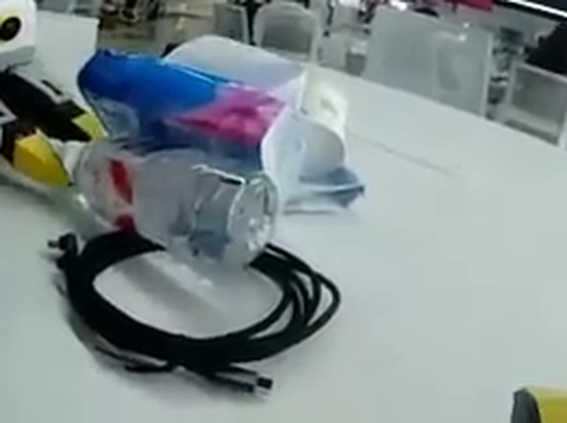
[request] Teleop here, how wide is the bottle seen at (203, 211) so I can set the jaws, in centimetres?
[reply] 5.4 cm
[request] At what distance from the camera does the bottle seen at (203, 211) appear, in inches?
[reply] 9.3 in
